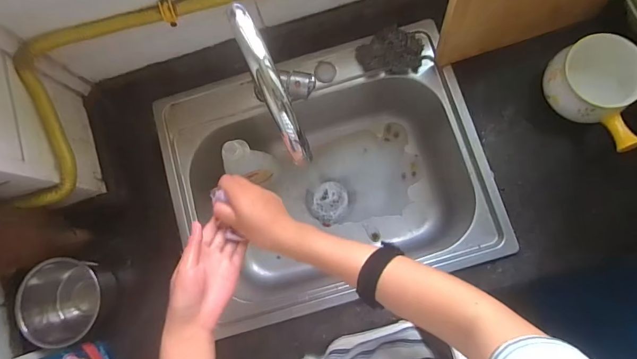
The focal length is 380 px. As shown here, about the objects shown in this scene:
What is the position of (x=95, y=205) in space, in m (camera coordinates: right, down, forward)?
(-0.372, 0.043, 0.635)

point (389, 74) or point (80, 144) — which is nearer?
point (80, 144)

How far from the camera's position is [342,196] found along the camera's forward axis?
850mm

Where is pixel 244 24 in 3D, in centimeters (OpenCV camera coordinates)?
(-7.0, -14.6, 35.9)

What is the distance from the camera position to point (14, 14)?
48.1 centimetres

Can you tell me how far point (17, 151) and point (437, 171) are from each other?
0.694 metres

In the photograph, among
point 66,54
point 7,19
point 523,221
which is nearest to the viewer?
point 7,19

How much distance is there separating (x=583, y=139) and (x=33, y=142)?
0.911 metres

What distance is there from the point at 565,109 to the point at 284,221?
0.503 m

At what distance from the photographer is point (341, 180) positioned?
2.819 feet

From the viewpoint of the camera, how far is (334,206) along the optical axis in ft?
2.782

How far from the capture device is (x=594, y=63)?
2.201ft

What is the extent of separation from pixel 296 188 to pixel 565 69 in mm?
541

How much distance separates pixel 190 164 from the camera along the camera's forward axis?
69.2cm

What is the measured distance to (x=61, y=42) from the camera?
1.693 ft

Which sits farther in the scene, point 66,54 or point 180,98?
point 180,98

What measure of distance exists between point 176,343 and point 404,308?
242 mm

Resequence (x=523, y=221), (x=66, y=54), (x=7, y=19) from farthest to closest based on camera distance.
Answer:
(x=523, y=221)
(x=66, y=54)
(x=7, y=19)

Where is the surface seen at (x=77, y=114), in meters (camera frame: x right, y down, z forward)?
(-0.395, -0.107, 0.626)

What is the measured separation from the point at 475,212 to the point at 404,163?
0.738 ft

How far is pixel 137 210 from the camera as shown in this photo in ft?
2.227

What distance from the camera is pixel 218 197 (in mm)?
489

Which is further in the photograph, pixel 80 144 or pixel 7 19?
pixel 80 144
